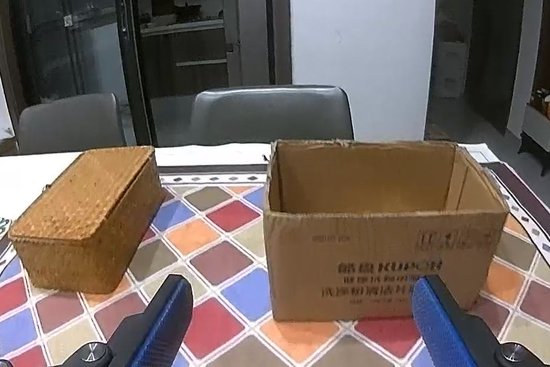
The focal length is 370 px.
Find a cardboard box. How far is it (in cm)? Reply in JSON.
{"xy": [357, 219], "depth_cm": 30.4}
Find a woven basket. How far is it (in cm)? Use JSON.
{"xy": [77, 237], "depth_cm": 36.5}
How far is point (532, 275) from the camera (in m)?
0.419
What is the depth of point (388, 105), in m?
1.522
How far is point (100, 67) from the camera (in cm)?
154.2
